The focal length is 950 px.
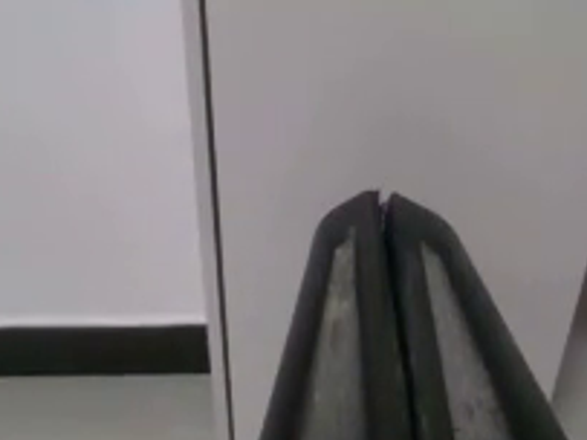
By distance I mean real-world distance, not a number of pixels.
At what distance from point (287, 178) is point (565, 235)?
0.704 feet

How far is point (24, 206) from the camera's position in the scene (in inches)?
40.65

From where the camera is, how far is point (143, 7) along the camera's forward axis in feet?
2.949

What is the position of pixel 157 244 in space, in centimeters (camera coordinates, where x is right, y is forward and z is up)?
(-15.4, 106.9, -2.8)

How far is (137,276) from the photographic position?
109.8 cm

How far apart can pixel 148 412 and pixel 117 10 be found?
486mm

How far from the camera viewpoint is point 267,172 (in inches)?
25.26

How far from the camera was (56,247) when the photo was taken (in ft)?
3.501

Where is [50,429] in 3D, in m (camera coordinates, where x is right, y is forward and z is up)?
(-0.288, 1.111, -0.248)

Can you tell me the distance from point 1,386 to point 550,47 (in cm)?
82.3

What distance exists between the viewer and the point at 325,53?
590 millimetres

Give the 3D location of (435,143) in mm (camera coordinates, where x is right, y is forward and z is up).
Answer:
(94, 637, 51)

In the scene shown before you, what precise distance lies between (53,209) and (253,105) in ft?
1.615

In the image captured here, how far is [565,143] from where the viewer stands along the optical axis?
0.644 metres

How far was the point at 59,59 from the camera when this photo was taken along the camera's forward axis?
93.0 cm

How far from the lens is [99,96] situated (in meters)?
0.955
